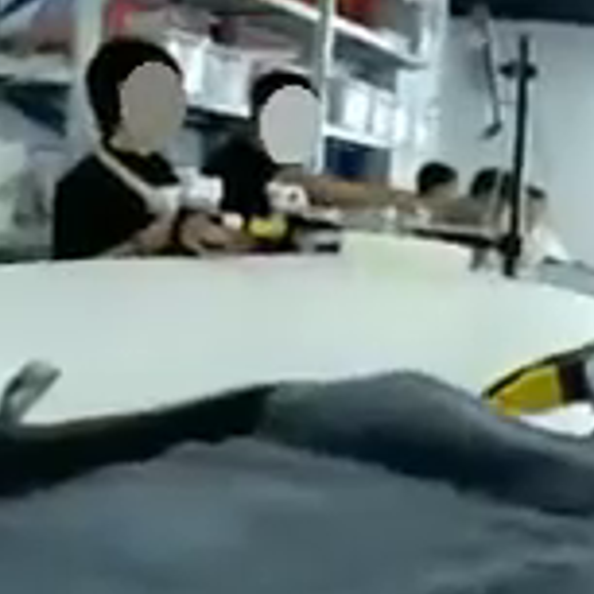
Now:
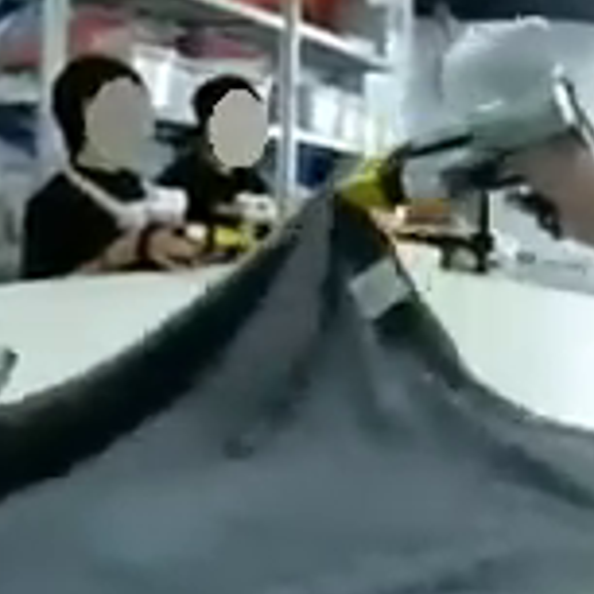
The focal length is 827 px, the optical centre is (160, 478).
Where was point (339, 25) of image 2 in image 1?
[374, 20]
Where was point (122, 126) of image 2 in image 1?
[155, 110]
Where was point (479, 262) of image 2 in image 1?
[508, 263]
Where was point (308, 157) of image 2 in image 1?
[336, 150]
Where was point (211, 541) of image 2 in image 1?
[257, 544]
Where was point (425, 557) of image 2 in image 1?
[479, 570]
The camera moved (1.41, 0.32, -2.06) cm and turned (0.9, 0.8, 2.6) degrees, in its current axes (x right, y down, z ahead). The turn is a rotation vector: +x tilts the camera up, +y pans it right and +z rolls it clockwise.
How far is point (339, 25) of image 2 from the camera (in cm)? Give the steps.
Match in image 1: (374, 20)
Lens distortion: too large to triangulate
Estimated depth ≈ 454.1 cm
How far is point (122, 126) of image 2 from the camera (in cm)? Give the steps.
Match in image 1: (155, 110)
Lens distortion: too large to triangulate
Estimated depth ≈ 181.8 cm
